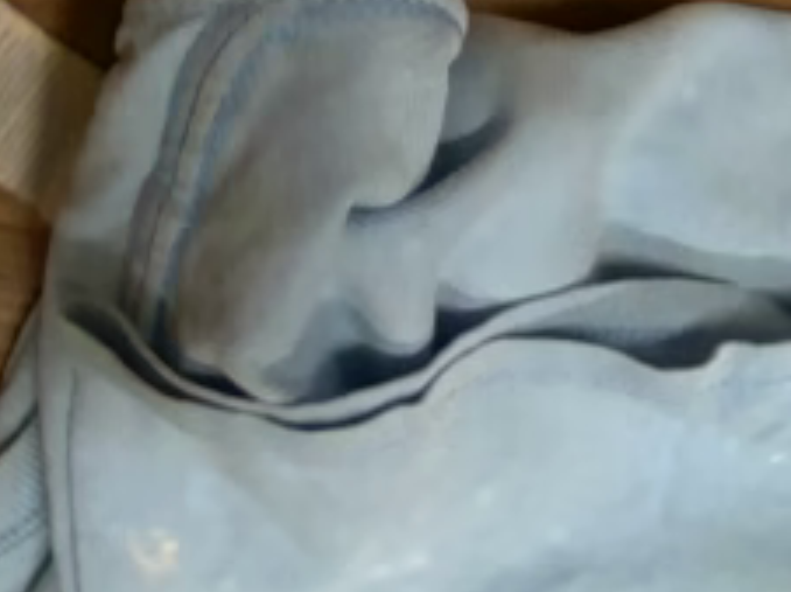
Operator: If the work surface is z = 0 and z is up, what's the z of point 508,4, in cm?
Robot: 0.0cm.
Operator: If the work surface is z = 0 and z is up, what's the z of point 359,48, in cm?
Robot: 2.4cm.
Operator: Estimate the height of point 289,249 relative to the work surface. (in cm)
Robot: 3.1cm.
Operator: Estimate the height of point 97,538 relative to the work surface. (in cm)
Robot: 2.9cm.
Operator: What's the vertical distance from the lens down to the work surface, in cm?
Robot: 18.8cm.
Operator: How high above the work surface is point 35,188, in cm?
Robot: 0.0cm.
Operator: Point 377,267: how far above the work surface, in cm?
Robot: 2.7cm.
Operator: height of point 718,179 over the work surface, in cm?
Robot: 1.6cm.
